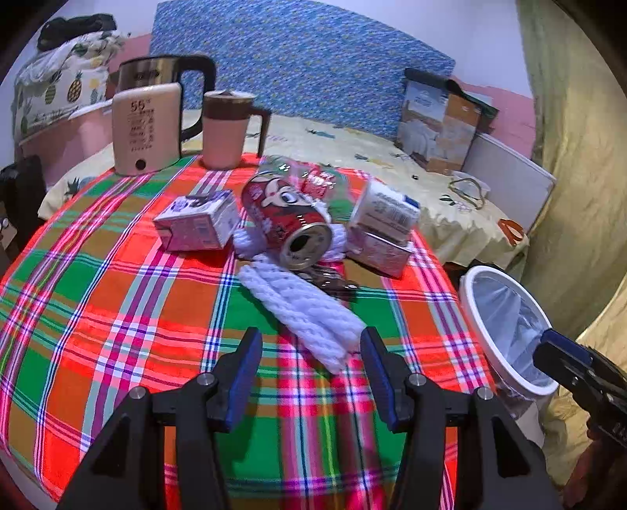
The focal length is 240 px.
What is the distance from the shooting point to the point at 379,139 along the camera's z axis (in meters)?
1.359

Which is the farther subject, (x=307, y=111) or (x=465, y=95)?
(x=307, y=111)

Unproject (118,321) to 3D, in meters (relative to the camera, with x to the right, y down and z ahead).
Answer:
(-0.153, 0.040, 0.146)

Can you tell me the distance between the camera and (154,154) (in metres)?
0.320

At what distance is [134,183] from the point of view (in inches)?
11.57

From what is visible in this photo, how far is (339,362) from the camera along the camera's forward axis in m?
0.153

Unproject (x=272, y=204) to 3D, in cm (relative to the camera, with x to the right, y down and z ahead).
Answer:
(-3.0, -5.2, 18.6)

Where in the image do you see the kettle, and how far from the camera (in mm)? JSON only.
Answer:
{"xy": [147, 122], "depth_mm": 272}

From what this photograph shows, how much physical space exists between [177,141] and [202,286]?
345 mm

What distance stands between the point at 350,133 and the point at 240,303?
1397 mm

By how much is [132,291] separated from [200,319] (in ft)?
0.239

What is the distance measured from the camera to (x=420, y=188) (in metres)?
0.786

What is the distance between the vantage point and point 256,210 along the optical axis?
195mm

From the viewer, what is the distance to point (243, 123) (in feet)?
1.099

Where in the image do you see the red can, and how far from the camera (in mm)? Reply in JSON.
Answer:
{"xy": [288, 220], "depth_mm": 176}

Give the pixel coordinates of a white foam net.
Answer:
(302, 310)

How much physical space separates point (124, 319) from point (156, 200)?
190 millimetres

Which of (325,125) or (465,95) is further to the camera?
(325,125)

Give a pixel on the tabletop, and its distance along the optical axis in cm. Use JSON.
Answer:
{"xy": [118, 314], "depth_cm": 14.9}

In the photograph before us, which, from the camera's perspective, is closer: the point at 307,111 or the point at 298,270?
the point at 298,270

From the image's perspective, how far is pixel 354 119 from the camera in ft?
4.269
